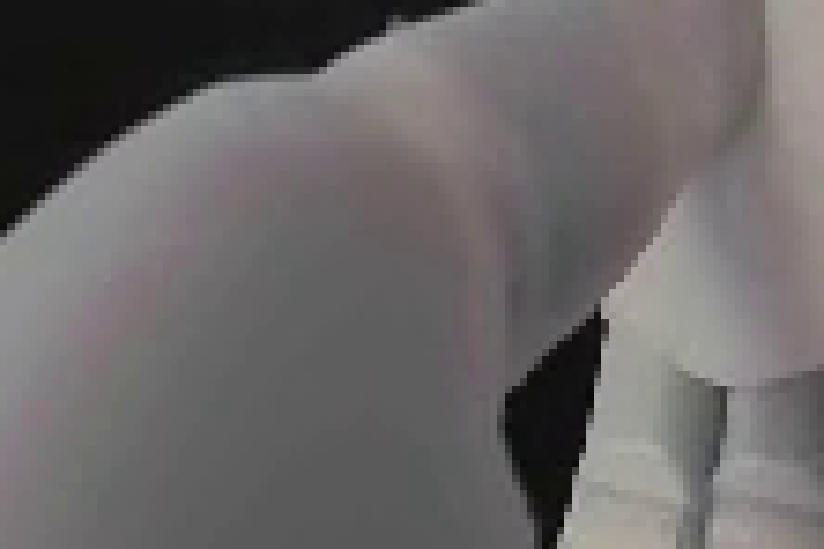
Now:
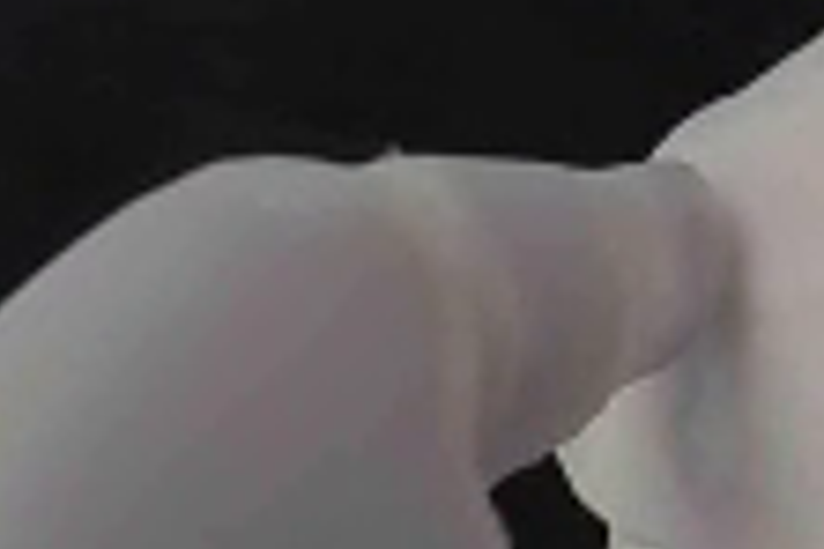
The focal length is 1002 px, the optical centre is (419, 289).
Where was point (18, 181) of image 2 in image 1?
out of view
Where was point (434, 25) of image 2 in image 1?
out of view
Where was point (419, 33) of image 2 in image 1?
out of view
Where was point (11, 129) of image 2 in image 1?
out of view
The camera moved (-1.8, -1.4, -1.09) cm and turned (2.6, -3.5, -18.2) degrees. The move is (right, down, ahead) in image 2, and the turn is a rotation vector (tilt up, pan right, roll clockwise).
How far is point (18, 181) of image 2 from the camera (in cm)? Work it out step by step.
In image 1: out of view, so can't triangulate
Depth ≈ 93.5 cm
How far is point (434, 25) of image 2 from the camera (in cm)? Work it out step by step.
In image 1: out of view, so can't triangulate
Depth ≈ 98.0 cm
